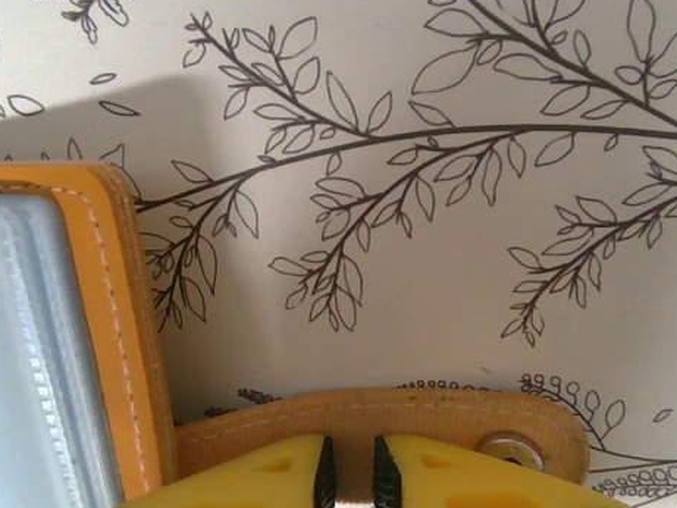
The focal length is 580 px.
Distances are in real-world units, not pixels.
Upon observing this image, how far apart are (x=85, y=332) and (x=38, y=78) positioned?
0.036 metres

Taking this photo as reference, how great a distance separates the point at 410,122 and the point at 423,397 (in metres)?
0.041

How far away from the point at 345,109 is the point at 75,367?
0.050m

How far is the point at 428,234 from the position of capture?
0.264 ft

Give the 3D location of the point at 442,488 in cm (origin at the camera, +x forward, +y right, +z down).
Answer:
(7.1, 1.3, 2.9)

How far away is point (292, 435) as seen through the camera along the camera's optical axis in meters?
0.090

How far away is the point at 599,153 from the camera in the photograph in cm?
7.4

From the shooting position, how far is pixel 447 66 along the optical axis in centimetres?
7.3

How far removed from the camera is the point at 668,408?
8.5 centimetres

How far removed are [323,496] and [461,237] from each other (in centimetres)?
4.3

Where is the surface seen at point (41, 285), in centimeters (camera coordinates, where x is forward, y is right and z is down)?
(7.2, -3.7, 0.4)

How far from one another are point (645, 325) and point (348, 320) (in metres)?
0.043

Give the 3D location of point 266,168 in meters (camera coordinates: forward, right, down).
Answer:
(0.080, -0.010, -0.012)

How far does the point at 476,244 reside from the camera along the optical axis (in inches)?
3.16

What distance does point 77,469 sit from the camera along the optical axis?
8.3 cm

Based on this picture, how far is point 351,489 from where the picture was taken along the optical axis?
0.094 meters

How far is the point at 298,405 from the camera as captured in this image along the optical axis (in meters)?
0.090
